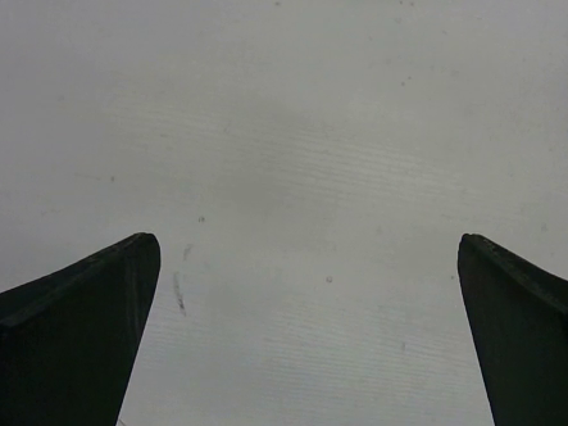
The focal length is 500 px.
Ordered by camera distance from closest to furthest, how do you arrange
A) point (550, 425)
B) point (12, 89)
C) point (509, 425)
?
1. point (550, 425)
2. point (509, 425)
3. point (12, 89)

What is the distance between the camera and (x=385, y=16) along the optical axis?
0.333m

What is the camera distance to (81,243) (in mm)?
321

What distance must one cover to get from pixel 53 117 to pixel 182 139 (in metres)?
0.080

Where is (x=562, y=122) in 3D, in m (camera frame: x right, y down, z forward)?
(0.199, -0.065, 0.339)

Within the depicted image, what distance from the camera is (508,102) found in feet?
1.105

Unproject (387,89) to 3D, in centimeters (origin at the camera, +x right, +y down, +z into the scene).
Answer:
(7.1, -8.4, 33.2)

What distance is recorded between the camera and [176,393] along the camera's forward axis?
0.324m

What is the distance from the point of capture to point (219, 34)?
0.326 metres

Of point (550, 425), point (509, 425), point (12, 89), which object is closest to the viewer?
point (550, 425)

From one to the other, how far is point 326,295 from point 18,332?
0.254 metres

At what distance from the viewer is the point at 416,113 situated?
13.12 inches

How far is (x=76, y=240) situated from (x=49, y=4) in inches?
5.89

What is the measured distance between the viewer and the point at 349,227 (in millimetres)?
330

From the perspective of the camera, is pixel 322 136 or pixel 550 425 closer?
pixel 550 425

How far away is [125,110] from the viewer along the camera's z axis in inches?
12.71

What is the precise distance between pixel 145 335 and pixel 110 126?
0.133m

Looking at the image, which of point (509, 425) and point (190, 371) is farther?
point (190, 371)

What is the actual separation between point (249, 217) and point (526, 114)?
0.207 m

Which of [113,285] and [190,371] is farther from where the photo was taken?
[190,371]

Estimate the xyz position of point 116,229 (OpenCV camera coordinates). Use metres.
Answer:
(-0.104, 0.010, 0.322)

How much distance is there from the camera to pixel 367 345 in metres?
0.330

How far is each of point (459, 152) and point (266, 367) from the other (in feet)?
0.633
